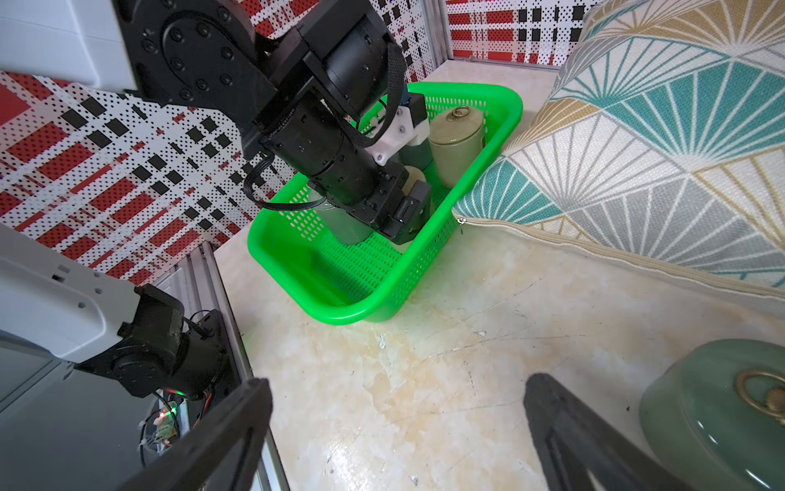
How far is it from the fingertips to the green canister at <456, 138> (centimeters)? Leave out the unit.
=> 33.4
The green basket at <350, 283> is how far from the camera (centimeters)? Leave out the unit.
=> 40.0
